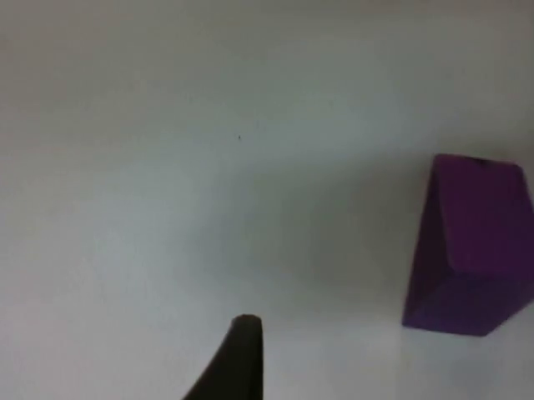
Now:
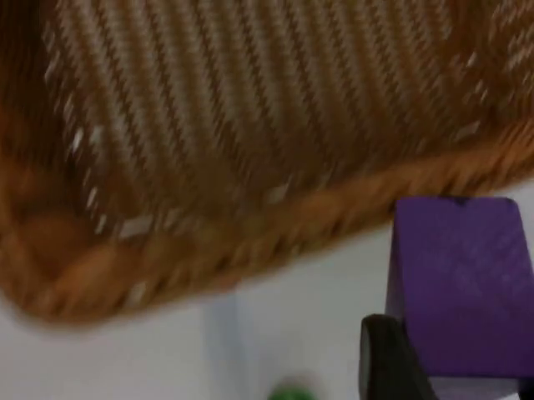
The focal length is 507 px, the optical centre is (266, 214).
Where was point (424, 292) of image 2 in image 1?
moved
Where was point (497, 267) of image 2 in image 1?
moved
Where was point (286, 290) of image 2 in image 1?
out of view
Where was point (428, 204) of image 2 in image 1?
moved
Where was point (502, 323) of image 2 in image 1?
moved
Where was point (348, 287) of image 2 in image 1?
out of view
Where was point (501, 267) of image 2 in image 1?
moved
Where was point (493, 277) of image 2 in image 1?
moved
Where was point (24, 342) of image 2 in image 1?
out of view
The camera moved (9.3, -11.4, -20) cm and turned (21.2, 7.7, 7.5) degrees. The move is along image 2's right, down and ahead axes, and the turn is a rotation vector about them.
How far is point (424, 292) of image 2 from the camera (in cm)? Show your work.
Match in image 1: it moved, so can't triangulate
Depth by eye ≈ 12.1 cm
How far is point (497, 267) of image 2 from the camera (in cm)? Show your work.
Match in image 1: it moved, so can't triangulate
Depth by eye ≈ 12.3 cm
